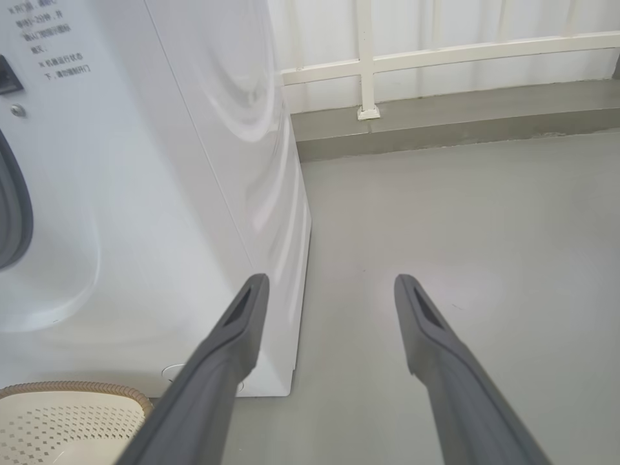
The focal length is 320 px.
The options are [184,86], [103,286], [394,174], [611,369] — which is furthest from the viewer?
[394,174]

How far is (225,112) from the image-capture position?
326 mm

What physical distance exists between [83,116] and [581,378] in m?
0.657

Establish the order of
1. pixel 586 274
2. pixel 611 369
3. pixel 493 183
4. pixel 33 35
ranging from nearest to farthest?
pixel 33 35 < pixel 611 369 < pixel 586 274 < pixel 493 183

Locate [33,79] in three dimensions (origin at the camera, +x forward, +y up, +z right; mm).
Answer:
(193, 91, -163)

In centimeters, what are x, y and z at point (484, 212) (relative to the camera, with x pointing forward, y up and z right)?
(75.6, 4.7, 42.2)

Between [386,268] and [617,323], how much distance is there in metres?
0.403

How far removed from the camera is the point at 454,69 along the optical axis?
118.2 centimetres

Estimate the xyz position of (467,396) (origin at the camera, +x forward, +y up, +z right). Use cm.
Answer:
(6.3, -3.5, 3.3)

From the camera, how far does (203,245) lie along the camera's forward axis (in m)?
0.269

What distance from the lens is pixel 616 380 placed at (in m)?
0.417

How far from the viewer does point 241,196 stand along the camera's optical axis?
0.348 meters

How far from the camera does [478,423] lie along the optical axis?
5.7cm

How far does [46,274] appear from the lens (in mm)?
338

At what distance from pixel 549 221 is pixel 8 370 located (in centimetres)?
105.2

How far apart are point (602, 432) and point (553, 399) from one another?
0.065 metres

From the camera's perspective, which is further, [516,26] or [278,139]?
[516,26]

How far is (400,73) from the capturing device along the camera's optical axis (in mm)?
1211

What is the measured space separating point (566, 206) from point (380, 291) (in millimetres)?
510

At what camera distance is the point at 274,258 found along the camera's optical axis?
1.473 feet

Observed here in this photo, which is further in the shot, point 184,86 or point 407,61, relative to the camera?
point 407,61

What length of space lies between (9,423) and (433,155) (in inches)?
44.87

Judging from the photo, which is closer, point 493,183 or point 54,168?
point 54,168
